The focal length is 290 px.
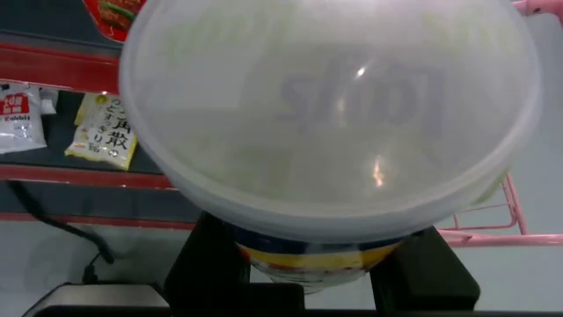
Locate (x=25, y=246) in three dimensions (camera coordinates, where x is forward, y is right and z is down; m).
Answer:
(0.976, -0.856, 0.289)

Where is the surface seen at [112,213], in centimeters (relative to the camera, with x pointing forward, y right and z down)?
(96.3, -56.0, 17.5)

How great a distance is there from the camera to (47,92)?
0.623 m

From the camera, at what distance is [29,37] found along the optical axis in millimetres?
245

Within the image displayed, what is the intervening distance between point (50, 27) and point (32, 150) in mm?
485

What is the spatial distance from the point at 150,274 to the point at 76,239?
0.281 metres

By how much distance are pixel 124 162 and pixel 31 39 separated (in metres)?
0.409

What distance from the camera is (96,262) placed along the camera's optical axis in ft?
3.281

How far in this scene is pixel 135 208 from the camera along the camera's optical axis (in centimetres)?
97.8

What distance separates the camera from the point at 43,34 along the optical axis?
24.7 cm

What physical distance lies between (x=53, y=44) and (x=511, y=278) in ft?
5.852

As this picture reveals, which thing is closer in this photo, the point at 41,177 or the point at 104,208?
the point at 41,177

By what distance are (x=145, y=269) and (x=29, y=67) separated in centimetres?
92.5

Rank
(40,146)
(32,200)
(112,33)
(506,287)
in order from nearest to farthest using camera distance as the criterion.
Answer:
1. (112,33)
2. (40,146)
3. (32,200)
4. (506,287)

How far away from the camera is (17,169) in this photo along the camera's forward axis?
0.605 meters

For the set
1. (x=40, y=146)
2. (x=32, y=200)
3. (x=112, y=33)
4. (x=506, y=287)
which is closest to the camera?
(x=112, y=33)

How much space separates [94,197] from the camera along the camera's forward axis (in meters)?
0.963

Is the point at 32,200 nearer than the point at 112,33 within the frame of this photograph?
No

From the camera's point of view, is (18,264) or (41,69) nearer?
(41,69)

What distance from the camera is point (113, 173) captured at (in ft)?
2.051

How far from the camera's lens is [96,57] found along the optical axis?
0.257 meters

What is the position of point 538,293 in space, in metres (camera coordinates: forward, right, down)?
(1.335, 1.193, 0.608)

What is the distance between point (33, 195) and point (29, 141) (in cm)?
46.4
